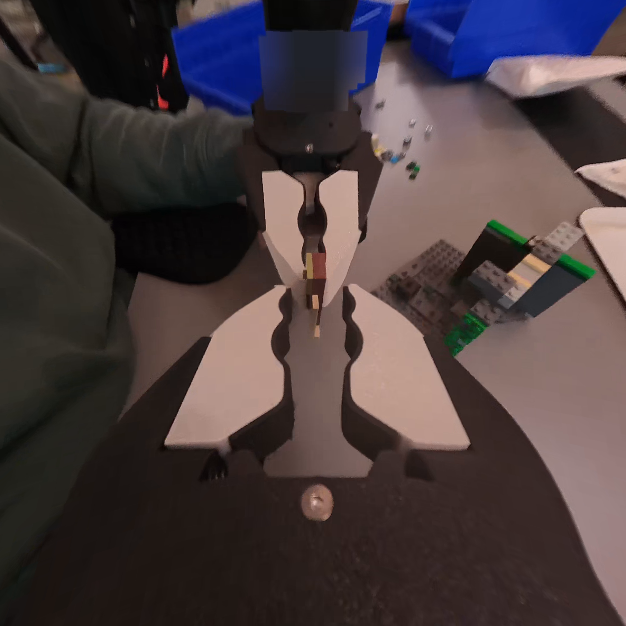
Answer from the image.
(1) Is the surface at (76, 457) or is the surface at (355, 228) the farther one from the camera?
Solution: The surface at (76, 457).
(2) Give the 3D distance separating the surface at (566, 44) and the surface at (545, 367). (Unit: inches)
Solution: 23.8 inches.
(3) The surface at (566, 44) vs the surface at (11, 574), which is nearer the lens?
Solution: The surface at (11, 574).
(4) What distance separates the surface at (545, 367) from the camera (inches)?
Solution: 9.5 inches.
